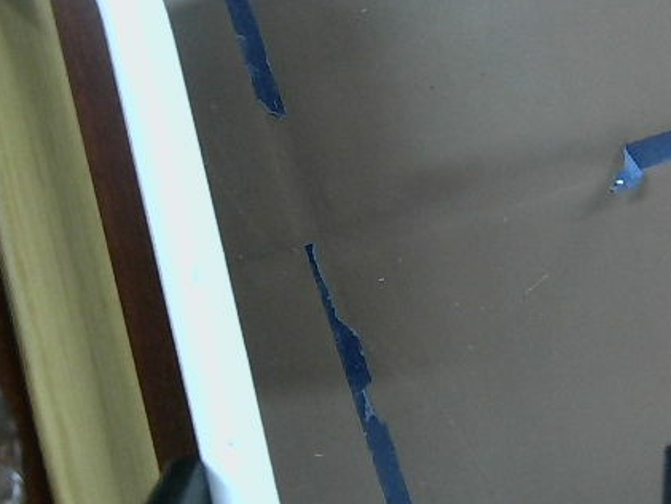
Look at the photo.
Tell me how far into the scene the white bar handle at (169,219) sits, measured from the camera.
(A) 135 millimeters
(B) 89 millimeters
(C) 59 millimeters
(A)

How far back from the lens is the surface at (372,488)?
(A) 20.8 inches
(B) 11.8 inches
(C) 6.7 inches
(B)

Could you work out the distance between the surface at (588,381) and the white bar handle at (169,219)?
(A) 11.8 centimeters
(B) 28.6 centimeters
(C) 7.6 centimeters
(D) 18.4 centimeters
(D)

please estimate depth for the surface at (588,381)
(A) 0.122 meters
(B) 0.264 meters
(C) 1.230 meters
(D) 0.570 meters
(B)

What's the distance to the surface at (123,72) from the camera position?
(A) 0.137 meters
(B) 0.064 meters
(A)

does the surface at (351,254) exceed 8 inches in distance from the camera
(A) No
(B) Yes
(B)

